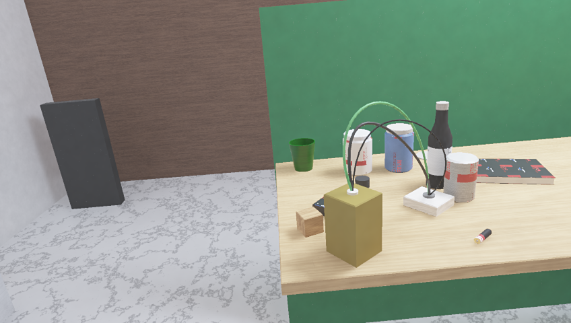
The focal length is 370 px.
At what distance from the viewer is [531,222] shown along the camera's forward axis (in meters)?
0.822

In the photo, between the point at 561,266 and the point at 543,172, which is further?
the point at 543,172

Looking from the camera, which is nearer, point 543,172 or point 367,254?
point 367,254

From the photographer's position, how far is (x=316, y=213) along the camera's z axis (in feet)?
2.766

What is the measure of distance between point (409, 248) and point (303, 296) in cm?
110.0

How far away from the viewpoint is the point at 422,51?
54.97 inches

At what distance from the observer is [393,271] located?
702mm

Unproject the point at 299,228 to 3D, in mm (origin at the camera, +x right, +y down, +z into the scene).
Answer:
(32, 154, 862)

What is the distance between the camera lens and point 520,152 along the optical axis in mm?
1218

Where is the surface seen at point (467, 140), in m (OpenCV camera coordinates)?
(0.741, -0.086, 1.523)

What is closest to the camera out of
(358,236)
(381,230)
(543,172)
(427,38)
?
(358,236)

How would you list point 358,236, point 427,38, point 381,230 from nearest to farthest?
point 358,236
point 381,230
point 427,38

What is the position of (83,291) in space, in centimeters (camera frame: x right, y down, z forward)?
(-120.7, 77.3, 223.4)

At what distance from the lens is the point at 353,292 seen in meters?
1.758

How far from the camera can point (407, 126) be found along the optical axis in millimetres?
1123

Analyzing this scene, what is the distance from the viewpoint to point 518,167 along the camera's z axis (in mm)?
1054

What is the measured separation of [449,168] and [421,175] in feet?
0.615

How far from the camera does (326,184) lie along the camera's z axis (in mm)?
1105

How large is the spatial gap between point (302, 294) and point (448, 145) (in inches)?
42.50

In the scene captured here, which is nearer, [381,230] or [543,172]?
[381,230]

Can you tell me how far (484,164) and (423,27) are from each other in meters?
0.573

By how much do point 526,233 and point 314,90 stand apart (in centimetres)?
86.7

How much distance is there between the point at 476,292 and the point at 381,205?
4.573ft
